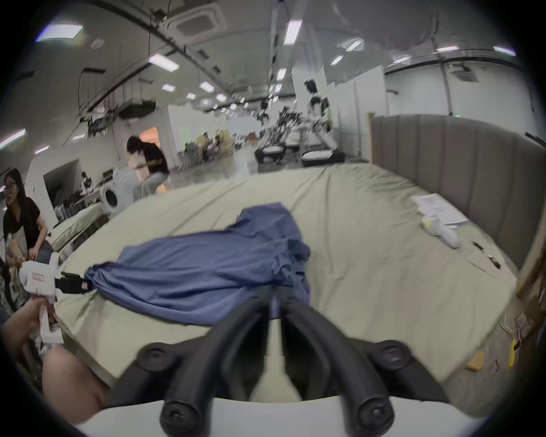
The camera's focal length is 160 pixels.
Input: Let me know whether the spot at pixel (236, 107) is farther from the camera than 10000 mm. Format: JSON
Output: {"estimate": false}
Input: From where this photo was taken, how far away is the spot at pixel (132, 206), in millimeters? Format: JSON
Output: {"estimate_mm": 1050}
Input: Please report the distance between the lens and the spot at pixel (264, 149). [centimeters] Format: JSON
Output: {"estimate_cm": 381.2}
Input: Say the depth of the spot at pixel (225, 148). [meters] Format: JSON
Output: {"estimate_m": 6.918}
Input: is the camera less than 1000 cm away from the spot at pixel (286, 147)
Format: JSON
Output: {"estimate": true}
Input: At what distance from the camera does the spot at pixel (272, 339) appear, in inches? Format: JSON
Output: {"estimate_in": 7.0}
